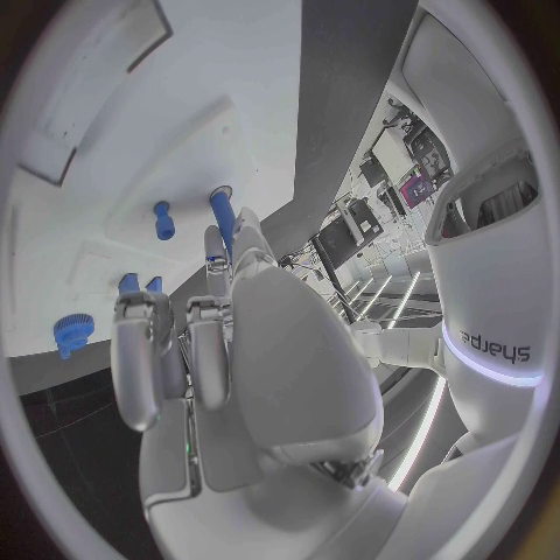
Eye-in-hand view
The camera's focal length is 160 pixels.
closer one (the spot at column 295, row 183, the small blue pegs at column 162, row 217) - the small blue pegs at column 162, row 217
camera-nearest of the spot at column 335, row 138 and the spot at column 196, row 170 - the spot at column 196, row 170
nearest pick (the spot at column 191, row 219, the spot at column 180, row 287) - the spot at column 191, row 219
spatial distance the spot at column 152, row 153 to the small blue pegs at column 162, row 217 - 1.4 inches
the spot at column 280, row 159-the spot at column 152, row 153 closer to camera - the spot at column 152, row 153
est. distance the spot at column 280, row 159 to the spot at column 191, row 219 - 3.9 inches
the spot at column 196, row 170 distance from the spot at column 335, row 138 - 6.5 inches
